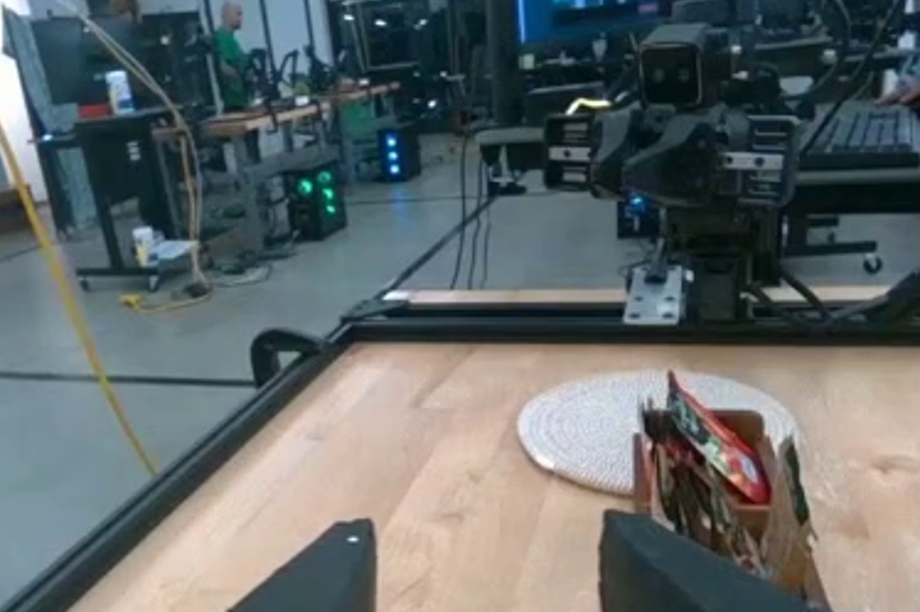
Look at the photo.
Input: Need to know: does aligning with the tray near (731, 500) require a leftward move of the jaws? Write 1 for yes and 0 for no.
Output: 0
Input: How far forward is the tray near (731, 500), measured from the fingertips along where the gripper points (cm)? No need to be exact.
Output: 25
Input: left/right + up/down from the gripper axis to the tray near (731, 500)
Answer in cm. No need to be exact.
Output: 15 right; 12 down
